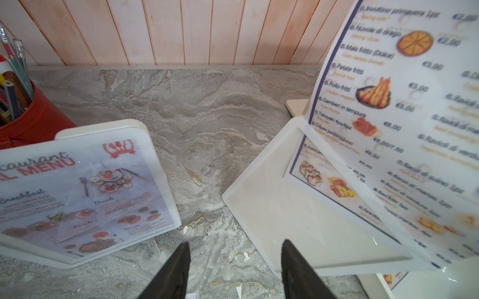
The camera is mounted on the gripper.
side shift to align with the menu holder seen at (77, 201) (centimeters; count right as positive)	-15
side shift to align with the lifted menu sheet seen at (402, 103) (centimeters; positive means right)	11
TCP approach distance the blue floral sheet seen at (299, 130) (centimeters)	Not in the image
